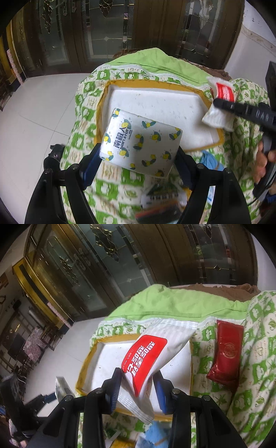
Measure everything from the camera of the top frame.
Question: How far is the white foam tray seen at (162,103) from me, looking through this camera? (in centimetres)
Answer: 28.8 centimetres

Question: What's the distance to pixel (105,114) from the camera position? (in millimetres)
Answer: 243 millimetres

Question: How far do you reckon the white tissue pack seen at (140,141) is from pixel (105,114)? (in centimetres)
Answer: 17.0 centimetres

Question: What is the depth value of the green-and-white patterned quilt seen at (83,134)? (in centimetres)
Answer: 21.8 centimetres

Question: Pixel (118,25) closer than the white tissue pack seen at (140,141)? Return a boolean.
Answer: False

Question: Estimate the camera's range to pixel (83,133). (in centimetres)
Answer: 22.0 centimetres

